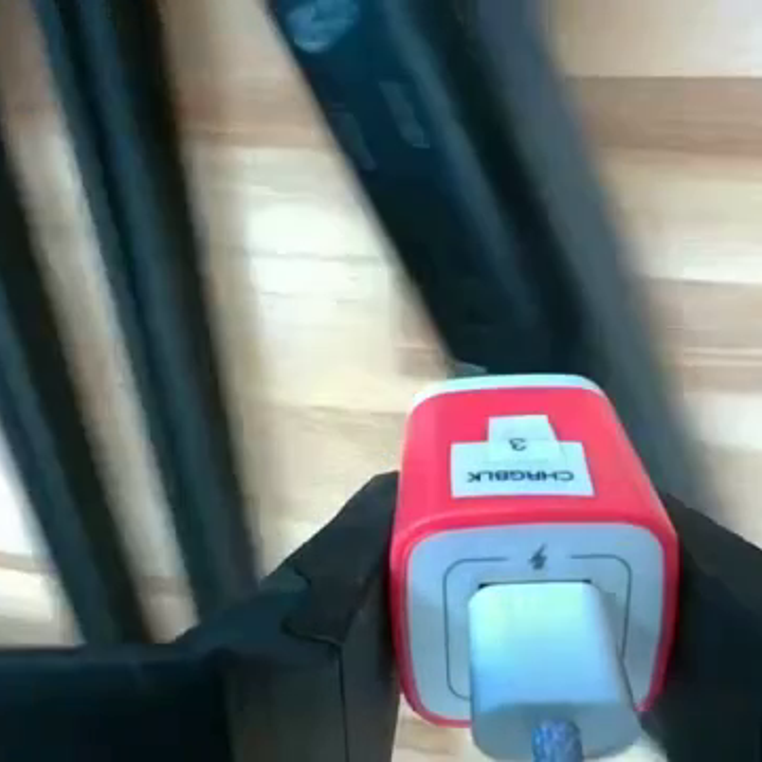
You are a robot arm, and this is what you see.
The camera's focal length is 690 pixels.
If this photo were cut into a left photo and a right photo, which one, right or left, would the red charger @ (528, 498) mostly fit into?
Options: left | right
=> right
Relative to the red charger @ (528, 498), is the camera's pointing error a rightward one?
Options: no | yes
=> no
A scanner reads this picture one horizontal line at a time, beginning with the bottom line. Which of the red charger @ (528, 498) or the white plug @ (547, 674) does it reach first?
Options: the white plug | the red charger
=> the white plug
